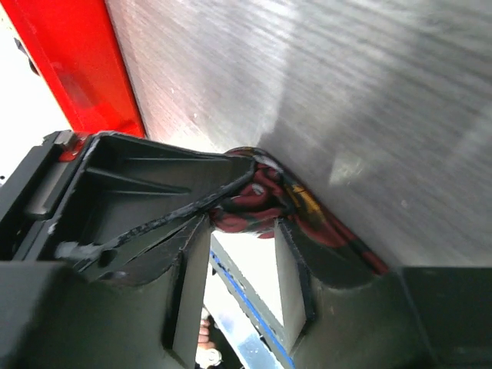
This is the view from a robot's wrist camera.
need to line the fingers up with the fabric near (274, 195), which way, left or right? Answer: Right.
